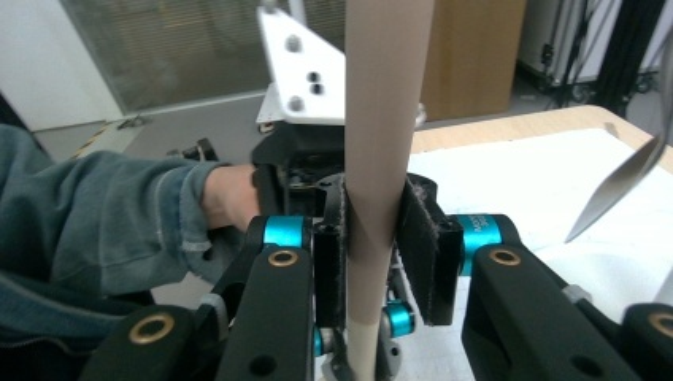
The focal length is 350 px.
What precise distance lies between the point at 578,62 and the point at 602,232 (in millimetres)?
1011

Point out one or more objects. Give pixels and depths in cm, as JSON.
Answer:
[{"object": "thick shaft", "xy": [384, 119], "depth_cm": 7.5}]

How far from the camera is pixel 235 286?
0.071 metres

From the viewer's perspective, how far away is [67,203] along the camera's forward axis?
34.9 centimetres

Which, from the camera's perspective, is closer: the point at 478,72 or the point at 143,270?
the point at 143,270

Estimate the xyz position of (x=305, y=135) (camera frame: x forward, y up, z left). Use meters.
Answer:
(0.169, 0.026, 0.015)

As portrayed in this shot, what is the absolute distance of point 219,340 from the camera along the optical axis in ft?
0.204

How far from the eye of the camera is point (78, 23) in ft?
7.387

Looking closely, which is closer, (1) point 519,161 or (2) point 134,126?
(1) point 519,161

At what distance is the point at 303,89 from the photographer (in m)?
0.157

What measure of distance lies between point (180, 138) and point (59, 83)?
3.621ft

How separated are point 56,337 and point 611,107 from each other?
1.566m

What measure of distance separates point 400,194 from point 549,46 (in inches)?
86.67

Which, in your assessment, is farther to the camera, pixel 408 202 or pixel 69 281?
pixel 69 281

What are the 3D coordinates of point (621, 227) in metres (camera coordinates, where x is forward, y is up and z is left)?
(0.355, -0.039, -0.295)

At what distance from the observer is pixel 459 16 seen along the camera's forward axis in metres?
1.634

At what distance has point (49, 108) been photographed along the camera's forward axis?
2.529 metres

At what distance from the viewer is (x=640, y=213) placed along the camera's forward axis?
0.367 metres
